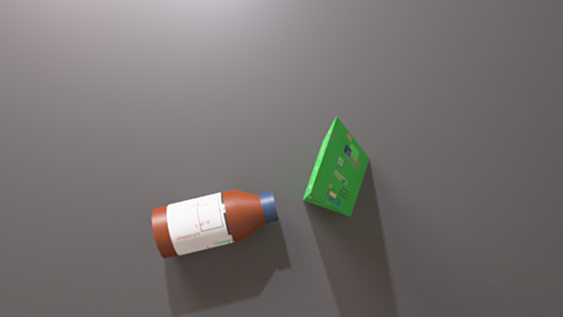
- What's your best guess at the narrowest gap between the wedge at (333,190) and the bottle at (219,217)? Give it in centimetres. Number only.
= 3
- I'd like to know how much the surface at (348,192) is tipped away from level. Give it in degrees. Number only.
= 68
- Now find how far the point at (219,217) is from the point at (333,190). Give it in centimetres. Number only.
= 11
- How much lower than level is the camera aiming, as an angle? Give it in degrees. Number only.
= 82
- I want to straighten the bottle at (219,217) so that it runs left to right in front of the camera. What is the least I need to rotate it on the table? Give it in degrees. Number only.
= 13
